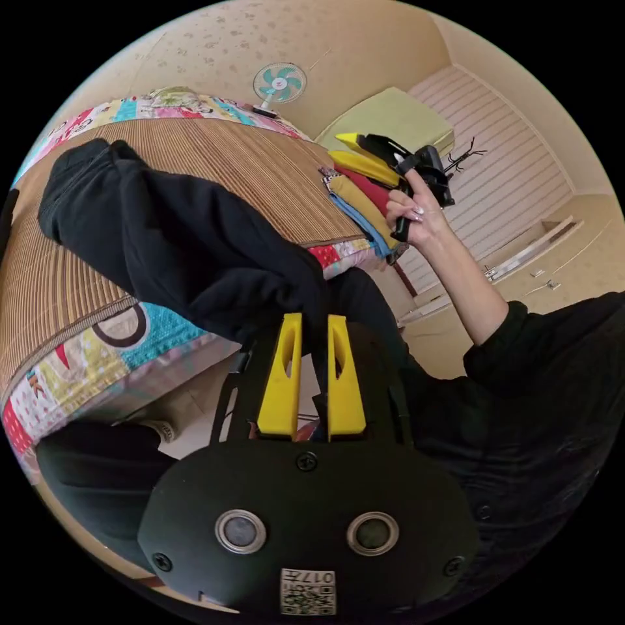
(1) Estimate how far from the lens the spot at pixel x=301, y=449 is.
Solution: roughly 4.9 centimetres
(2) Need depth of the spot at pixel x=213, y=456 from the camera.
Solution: roughly 4.4 centimetres
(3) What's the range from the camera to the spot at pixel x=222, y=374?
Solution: roughly 80.2 centimetres
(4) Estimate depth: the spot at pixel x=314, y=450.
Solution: roughly 4.9 centimetres
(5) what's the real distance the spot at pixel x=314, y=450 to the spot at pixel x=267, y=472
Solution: roughly 1.6 centimetres
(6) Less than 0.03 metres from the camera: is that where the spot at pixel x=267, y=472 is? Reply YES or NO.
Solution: NO
